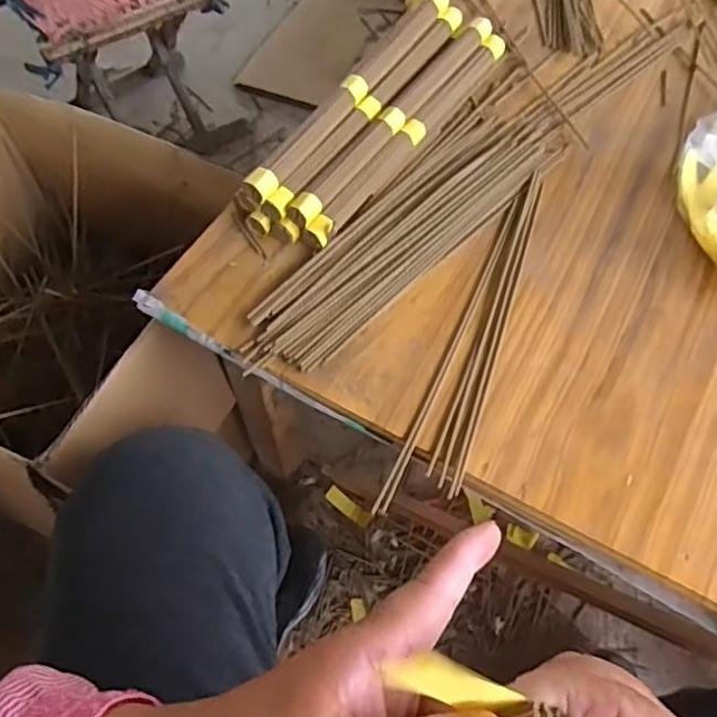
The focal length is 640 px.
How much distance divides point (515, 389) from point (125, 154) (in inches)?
20.03

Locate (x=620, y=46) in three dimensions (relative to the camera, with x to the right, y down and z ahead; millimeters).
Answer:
(281, -333, 684)

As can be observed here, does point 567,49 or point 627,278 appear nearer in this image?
point 627,278

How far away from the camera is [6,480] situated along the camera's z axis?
0.91m

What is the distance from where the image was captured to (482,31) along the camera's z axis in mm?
661

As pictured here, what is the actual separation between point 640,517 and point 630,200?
297mm

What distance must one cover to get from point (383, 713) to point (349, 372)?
12.66 inches

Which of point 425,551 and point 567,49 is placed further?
point 425,551

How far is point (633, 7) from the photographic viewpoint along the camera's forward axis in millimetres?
717

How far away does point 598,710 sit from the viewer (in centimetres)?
18.5

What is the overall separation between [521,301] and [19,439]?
54.4cm

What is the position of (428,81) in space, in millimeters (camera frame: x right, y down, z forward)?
(70, -272, 634)

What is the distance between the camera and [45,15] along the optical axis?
1033 millimetres

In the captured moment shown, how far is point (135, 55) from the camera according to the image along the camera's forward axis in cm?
134.1

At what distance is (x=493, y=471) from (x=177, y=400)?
337mm

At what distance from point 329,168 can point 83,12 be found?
0.73 metres

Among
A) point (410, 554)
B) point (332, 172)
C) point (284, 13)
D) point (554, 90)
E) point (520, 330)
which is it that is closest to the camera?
point (520, 330)

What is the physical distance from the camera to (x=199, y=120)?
1241mm

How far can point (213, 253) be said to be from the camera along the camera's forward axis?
0.56m

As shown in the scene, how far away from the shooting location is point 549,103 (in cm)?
64.2

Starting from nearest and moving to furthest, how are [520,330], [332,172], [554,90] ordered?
[520,330] → [332,172] → [554,90]

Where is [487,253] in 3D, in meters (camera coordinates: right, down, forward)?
(0.113, -0.091, 0.554)
